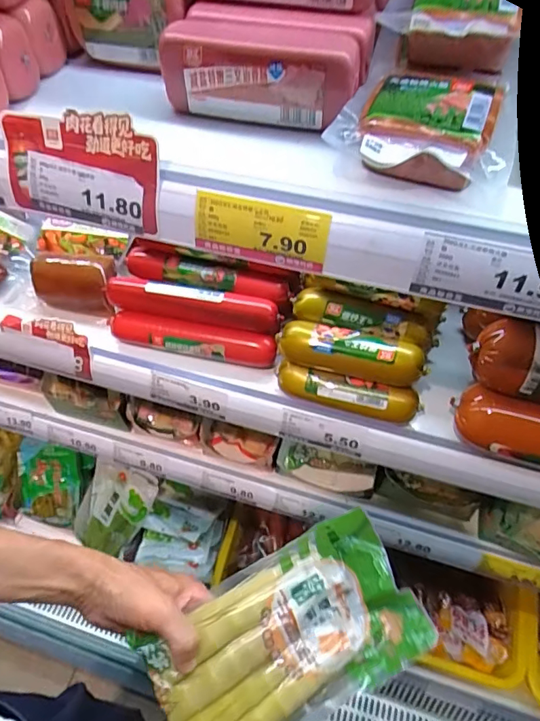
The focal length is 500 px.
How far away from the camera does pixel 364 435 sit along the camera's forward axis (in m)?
0.50

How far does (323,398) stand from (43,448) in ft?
2.27

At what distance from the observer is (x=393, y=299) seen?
1.529 ft

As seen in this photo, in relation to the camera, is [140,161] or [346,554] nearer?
[140,161]

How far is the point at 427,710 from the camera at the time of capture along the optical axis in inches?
34.41

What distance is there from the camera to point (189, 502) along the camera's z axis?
0.93m

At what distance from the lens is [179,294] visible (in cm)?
51.9

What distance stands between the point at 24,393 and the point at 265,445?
41.3cm

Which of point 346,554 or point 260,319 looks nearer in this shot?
point 346,554

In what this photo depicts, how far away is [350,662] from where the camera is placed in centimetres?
41.7

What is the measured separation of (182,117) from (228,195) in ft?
0.32

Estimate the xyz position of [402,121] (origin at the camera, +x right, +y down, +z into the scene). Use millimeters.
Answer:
(80, -144, 298)

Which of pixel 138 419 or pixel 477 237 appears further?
pixel 138 419

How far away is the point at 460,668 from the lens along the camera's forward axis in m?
0.80

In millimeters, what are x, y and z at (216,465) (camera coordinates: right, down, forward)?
(-79, 153, 726)

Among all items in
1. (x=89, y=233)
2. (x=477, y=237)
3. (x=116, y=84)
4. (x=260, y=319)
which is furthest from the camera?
(x=89, y=233)

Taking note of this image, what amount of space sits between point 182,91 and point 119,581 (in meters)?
0.40

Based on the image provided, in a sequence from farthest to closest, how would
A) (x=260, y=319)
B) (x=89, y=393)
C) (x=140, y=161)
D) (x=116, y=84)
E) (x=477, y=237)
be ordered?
(x=89, y=393) → (x=260, y=319) → (x=116, y=84) → (x=140, y=161) → (x=477, y=237)

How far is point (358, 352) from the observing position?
1.494 feet

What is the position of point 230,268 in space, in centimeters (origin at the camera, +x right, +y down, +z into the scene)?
(-4.2, -9.8, 53.1)

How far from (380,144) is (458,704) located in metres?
0.92

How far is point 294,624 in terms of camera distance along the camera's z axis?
422 millimetres

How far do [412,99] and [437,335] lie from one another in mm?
293
